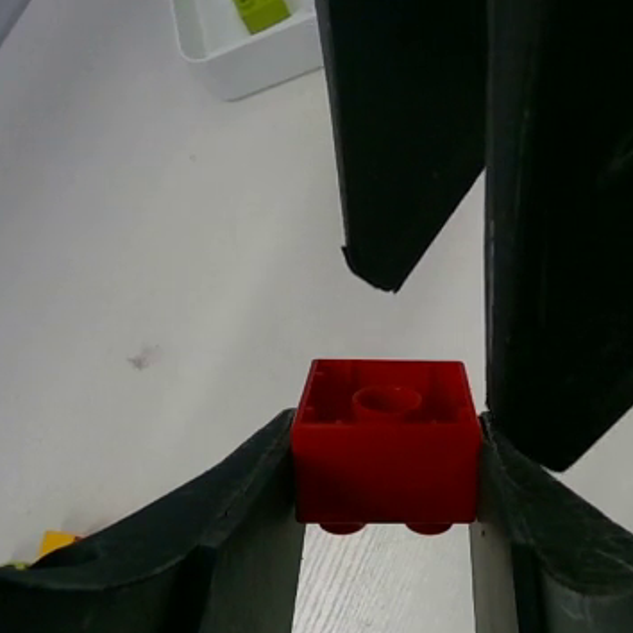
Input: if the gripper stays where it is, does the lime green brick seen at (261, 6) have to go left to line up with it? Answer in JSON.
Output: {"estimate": false}
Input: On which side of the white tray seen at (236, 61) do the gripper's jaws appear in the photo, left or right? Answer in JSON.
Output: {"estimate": "right"}
